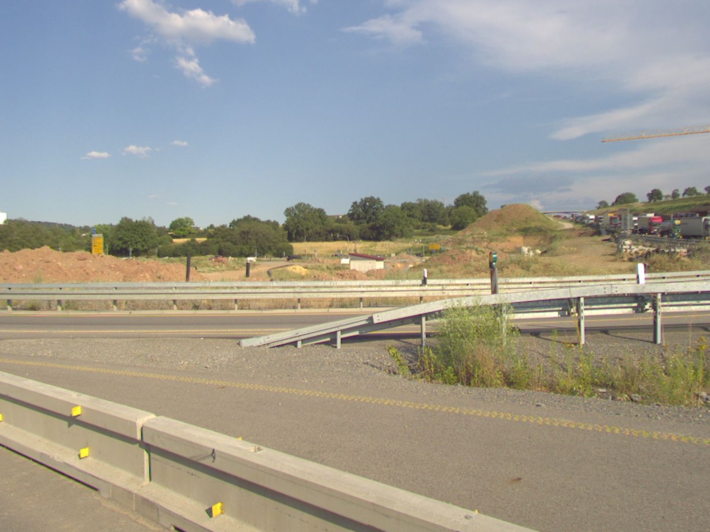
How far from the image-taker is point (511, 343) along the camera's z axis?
825 centimetres

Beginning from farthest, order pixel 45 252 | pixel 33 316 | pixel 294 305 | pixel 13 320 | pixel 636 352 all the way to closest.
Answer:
1. pixel 45 252
2. pixel 294 305
3. pixel 33 316
4. pixel 13 320
5. pixel 636 352

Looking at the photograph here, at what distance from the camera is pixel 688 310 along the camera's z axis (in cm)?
1007

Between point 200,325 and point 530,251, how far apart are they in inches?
1409

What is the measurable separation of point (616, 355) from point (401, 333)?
3689 mm

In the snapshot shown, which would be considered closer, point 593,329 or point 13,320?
point 593,329

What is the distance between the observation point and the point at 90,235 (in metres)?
77.0

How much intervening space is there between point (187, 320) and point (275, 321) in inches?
93.0

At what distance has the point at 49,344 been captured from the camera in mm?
9728

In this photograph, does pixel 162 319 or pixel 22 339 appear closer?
pixel 22 339

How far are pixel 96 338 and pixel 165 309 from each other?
9.39 meters

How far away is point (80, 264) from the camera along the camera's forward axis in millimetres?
51952

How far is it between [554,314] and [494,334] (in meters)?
2.17

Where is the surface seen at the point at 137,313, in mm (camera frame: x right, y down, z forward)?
(-6569, 1373, 16568)

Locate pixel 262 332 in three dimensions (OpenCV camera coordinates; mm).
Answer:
(-1904, 1314, 11260)

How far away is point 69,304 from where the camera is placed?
19921mm

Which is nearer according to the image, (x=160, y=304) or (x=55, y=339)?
(x=55, y=339)

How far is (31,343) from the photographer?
9.74 metres

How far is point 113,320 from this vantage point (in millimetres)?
15036

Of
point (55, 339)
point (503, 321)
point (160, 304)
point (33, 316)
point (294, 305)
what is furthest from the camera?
point (160, 304)

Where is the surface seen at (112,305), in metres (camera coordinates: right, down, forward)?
(-8.99, 1.44, 20.28)

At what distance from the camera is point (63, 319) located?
614 inches

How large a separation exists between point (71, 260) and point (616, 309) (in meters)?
58.1
